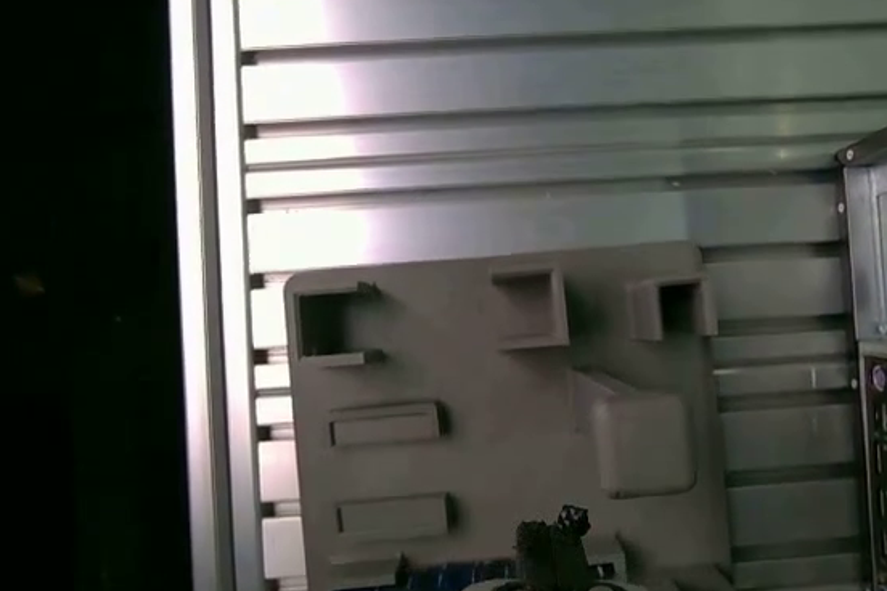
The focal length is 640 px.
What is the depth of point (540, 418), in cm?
32.6
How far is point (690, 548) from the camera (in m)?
0.327
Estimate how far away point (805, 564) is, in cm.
33.4
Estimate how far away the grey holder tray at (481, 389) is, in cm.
32.8
